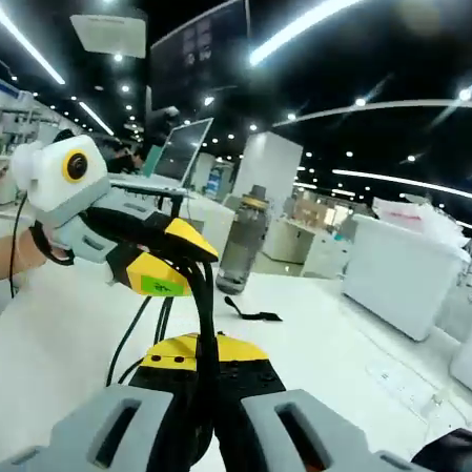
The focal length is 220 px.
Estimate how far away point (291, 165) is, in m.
5.092
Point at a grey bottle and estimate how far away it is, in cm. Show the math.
Location: (246, 243)
Edge pixels: (228, 234), (261, 245)
Span in the image = sqrt((261 - 228)^2 + (245 - 234)^2) = 35 px
Actual span: about 7.6 cm
Distance from the camera = focal length * actual span / span in the image = 220 * 7.6 / 35 = 47.8 cm
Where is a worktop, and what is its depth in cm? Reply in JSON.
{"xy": [46, 365], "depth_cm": 15.4}
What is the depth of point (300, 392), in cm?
5.2
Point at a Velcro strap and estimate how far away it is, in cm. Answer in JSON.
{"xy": [251, 313], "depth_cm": 42.4}
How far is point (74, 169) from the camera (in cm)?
15.2
